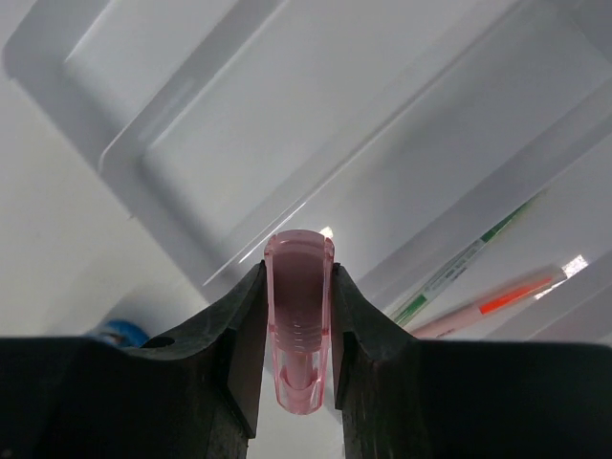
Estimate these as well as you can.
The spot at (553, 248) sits twenty-two centimetres from the camera.
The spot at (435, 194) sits twenty-three centimetres from the camera.
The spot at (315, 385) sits sixteen centimetres from the camera.
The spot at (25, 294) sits thirty centimetres from the camera.
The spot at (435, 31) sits twenty-two centimetres from the camera.
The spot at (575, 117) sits twenty-one centimetres from the camera.
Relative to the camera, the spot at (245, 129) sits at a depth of twenty-five centimetres.
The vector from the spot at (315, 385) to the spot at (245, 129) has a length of seventeen centimetres.
